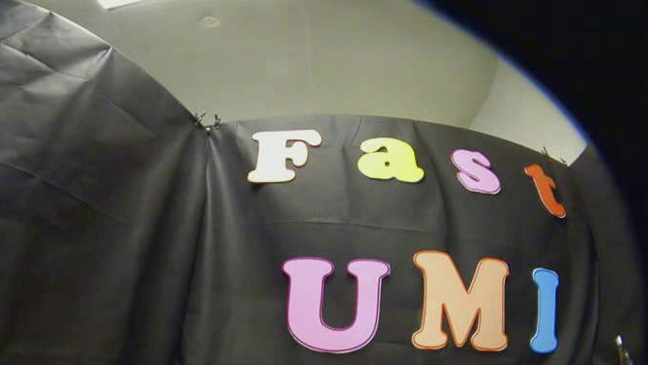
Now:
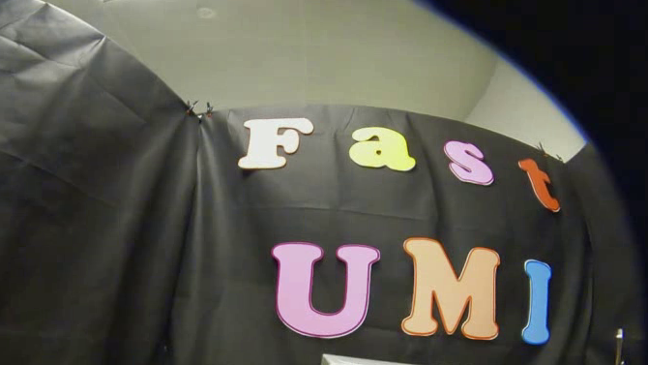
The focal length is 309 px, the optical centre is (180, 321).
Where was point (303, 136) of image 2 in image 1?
[311, 149]
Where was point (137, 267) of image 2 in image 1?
[149, 283]
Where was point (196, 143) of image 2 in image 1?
[205, 157]
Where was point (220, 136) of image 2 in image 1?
[229, 148]
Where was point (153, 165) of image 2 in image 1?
[163, 180]
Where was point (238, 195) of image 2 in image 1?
[248, 209]
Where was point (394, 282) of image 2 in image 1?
[404, 295]
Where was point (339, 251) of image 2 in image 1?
[350, 265]
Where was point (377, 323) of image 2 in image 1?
[387, 337]
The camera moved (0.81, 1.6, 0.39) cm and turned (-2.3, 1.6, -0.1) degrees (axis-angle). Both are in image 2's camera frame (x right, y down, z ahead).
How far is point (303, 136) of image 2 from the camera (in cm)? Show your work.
In image 1: (311, 149)
Lens distortion: too large to triangulate
Depth: about 88.2 cm
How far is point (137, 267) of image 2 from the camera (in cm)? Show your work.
In image 1: (149, 283)
Lens distortion: too large to triangulate
Depth: about 81.5 cm
